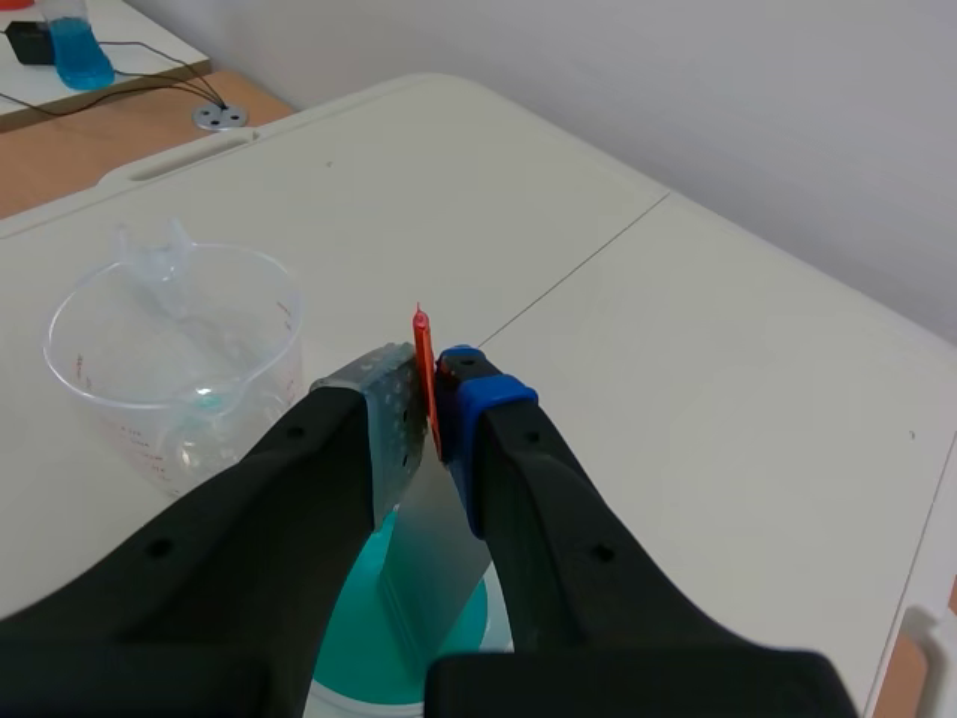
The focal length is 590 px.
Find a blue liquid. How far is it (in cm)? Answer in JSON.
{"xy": [84, 68], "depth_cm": 81.9}
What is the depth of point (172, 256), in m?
0.26
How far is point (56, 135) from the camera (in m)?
0.77
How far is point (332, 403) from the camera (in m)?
0.10
